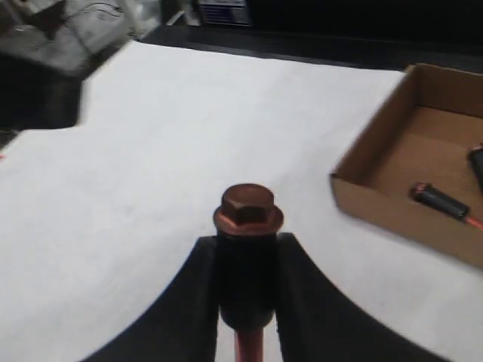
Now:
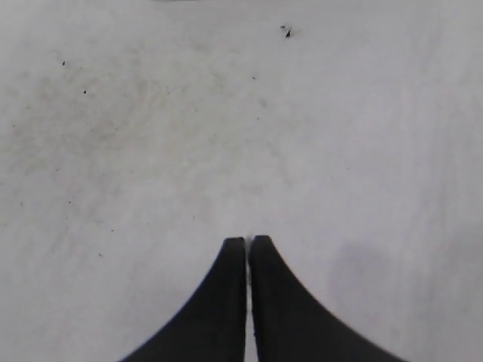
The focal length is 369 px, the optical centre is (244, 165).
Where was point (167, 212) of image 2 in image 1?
out of view
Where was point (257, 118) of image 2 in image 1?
out of view
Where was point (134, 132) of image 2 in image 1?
out of view
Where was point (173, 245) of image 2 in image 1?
out of view
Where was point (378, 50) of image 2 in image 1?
out of view
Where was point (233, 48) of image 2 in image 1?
out of view
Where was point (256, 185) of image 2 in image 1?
out of view
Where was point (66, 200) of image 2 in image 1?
out of view
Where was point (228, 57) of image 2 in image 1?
out of view
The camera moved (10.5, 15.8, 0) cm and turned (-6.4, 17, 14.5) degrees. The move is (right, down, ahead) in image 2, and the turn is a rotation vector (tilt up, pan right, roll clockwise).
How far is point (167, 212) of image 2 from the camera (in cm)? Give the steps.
In image 1: out of view, so can't triangulate
Depth by eye ~ 22.3 cm
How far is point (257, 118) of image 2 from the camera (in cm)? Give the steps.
In image 1: out of view, so can't triangulate
Depth by eye ~ 24.6 cm
